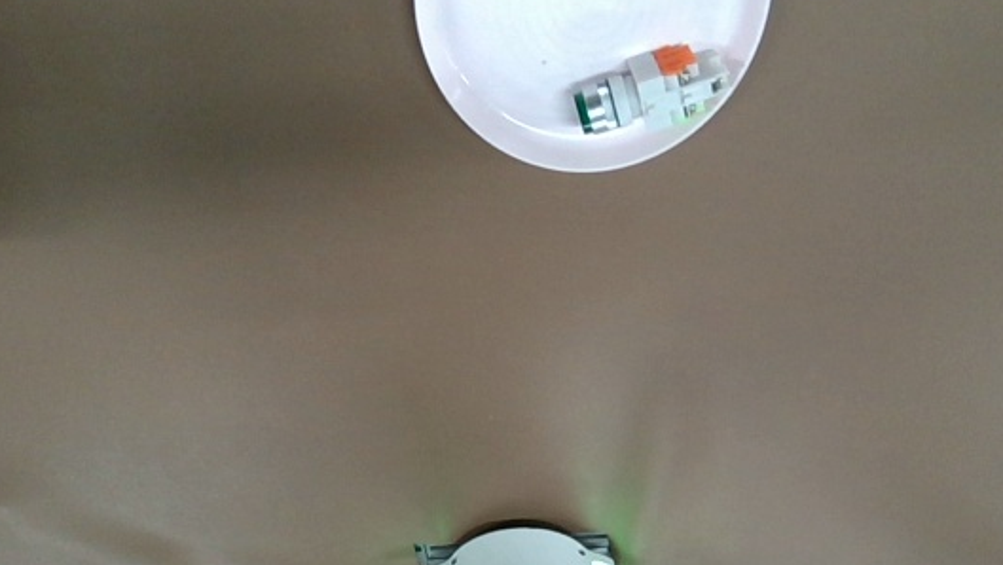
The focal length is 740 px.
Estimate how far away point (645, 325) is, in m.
0.542
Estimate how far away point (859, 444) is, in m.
0.647
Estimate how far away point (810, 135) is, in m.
0.450
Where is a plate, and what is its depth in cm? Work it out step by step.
Pixel: (533, 4)
Edges: (421, 43), (757, 43)
Size in the image = 757 - 421 = 336 px
True size: about 18.2 cm
Distance = focal length * true size / size in the image = 740 * 18.2 / 336 = 40.1 cm
